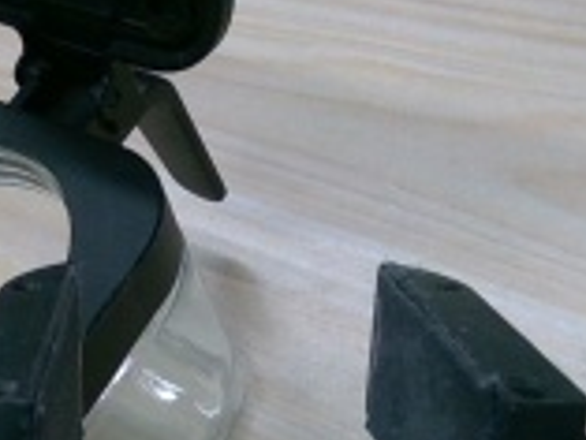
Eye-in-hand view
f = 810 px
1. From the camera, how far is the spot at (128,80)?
Looks like 15.0cm.
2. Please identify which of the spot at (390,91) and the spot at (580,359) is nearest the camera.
The spot at (580,359) is nearer the lens.
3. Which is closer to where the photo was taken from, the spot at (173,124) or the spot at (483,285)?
It's the spot at (173,124).
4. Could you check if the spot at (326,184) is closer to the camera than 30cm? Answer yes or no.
yes
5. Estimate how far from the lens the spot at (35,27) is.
It's 15.1cm away.
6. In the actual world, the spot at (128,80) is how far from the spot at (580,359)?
Looks like 11.9cm.
